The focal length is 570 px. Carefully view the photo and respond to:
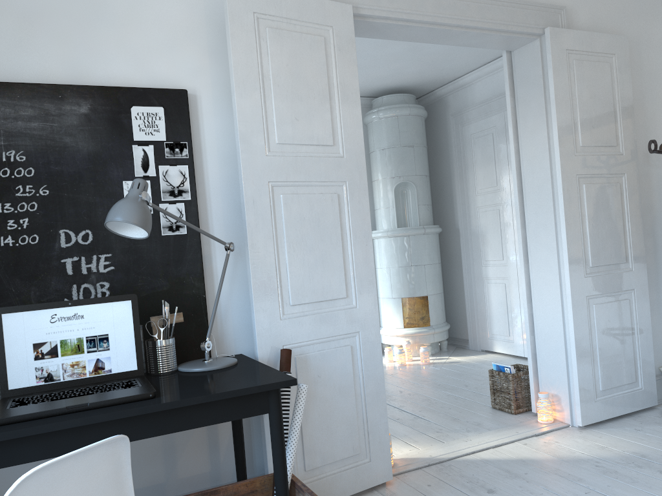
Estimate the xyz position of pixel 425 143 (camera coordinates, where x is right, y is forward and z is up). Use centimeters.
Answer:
(100, 606, 122)

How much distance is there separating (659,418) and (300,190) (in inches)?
102

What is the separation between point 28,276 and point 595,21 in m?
3.50

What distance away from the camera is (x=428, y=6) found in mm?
3016

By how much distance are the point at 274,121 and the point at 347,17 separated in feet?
2.26

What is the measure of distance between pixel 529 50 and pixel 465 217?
104 inches

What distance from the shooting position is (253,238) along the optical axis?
8.01 feet

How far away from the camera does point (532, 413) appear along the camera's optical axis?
3.74 metres

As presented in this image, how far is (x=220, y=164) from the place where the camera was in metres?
2.56

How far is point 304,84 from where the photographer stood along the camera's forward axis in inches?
103

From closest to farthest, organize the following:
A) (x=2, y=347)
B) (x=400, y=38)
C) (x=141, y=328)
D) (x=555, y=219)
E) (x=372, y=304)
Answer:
(x=2, y=347) < (x=141, y=328) < (x=372, y=304) < (x=400, y=38) < (x=555, y=219)

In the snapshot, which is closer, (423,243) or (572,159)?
(572,159)

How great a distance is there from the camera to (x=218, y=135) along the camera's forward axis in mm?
2566

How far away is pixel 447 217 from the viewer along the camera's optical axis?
6363mm

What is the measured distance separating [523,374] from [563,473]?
3.45 feet

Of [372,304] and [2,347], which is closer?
[2,347]

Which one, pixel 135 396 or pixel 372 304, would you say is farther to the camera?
pixel 372 304

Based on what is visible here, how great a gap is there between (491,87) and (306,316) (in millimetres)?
3918

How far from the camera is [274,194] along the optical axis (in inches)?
98.9

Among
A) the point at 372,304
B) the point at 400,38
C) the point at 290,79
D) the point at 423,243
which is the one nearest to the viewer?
the point at 290,79

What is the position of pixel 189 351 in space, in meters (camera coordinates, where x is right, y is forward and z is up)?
(-0.60, 2.43, -0.39)

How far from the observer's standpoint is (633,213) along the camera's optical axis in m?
3.56

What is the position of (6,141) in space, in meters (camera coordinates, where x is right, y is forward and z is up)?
(-1.23, 2.17, 0.44)
